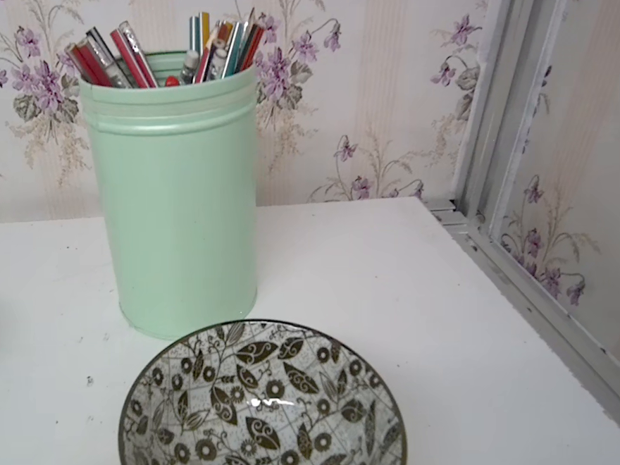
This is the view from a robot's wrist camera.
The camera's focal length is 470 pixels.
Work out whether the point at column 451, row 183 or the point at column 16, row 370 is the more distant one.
point at column 451, row 183
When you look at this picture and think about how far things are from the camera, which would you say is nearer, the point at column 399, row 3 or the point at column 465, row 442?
point at column 465, row 442
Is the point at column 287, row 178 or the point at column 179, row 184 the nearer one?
point at column 179, row 184
